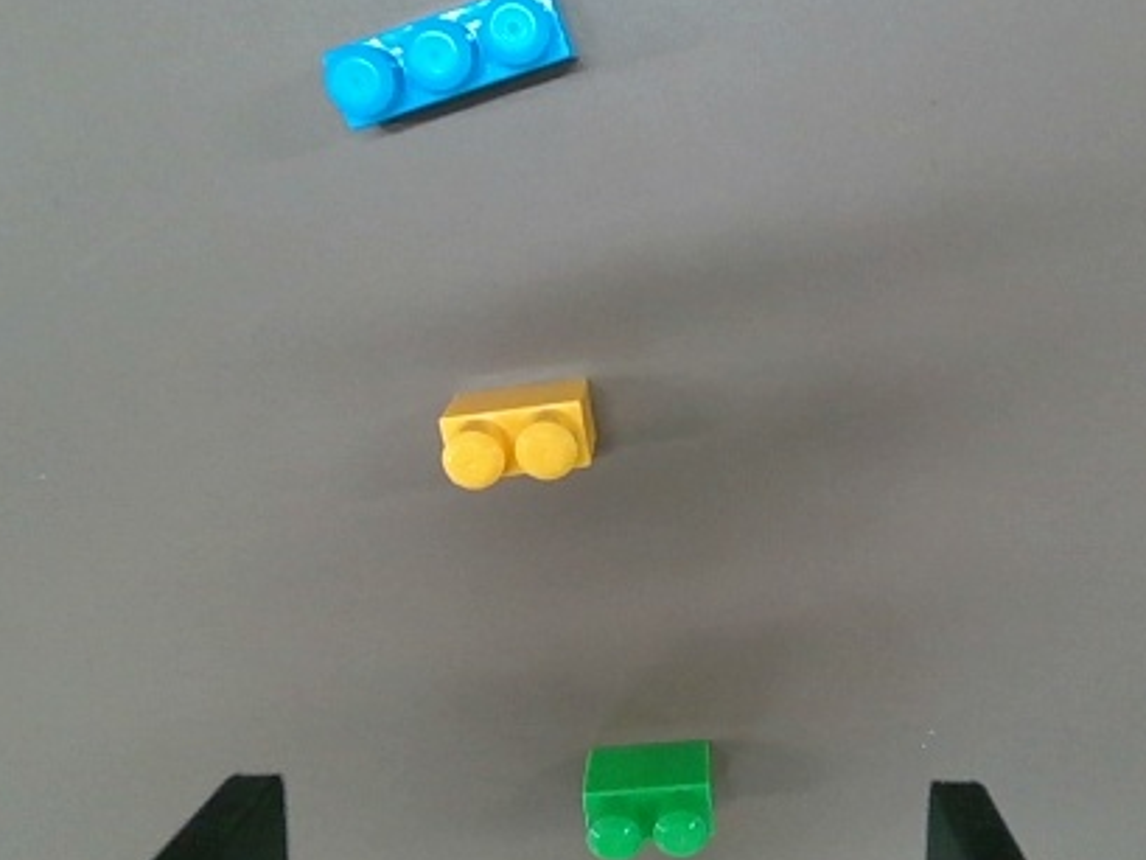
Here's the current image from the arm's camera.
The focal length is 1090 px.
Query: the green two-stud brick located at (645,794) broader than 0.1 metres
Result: No
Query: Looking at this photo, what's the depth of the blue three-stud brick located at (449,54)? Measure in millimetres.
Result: 416
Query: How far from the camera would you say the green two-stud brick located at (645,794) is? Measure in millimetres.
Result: 531
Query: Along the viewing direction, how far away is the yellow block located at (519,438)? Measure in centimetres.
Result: 46.4
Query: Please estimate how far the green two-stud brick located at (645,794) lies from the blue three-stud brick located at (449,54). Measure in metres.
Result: 0.353
